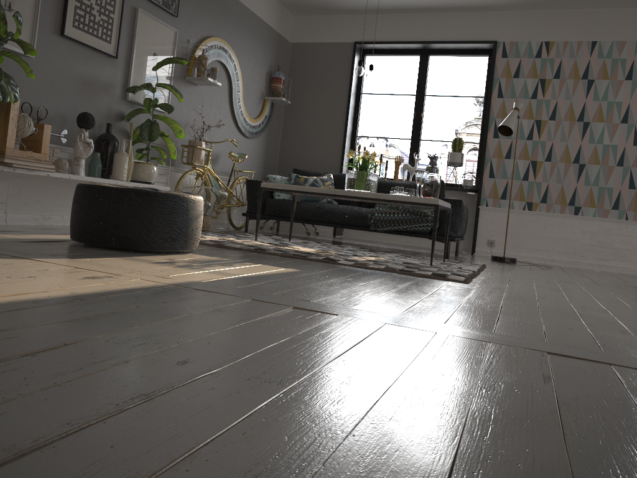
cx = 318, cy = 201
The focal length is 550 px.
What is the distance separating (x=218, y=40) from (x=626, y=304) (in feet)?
15.1

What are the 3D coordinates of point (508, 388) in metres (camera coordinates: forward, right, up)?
(1.15, 0.40, -0.39)

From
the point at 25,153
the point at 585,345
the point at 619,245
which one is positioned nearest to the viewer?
the point at 585,345

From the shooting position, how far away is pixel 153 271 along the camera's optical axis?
2.32 metres

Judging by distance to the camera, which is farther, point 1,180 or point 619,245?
point 619,245

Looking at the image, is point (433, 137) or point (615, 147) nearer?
point (615, 147)

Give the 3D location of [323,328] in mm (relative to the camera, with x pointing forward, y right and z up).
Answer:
(1551, 15, -359)

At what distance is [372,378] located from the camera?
114cm

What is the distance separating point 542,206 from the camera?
254 inches

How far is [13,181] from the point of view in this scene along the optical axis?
3785 mm

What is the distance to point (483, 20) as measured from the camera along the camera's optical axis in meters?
6.81

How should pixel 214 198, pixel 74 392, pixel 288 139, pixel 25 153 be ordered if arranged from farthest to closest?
pixel 288 139 → pixel 214 198 → pixel 25 153 → pixel 74 392

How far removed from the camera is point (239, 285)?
7.18ft

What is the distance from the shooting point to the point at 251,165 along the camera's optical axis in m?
6.98

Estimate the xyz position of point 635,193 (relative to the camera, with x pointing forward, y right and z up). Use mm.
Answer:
(6137, 3534, 90)

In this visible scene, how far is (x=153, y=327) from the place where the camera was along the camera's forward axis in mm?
1361

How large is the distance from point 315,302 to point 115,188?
1.47 meters

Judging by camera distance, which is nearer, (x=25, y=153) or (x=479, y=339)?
(x=479, y=339)

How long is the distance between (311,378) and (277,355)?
0.16m

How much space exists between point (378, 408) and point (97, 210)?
2.34 meters

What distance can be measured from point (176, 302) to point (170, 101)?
398 centimetres

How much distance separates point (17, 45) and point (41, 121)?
543mm

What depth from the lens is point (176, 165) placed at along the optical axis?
18.1ft
